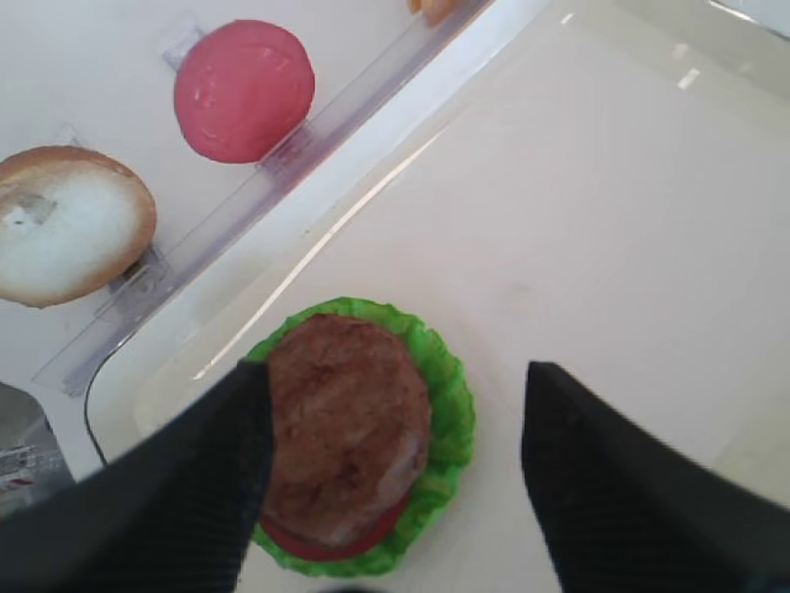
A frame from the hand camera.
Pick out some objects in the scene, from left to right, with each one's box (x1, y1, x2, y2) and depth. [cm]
toy burger bun: [0, 146, 157, 308], 32.3 cm
white plastic tray: [0, 0, 488, 395], 45.1 cm
white plastic tray: [88, 0, 790, 593], 28.6 cm
red toy tomato slice: [260, 494, 409, 562], 24.5 cm
brown toy burger patty: [262, 315, 431, 550], 23.4 cm

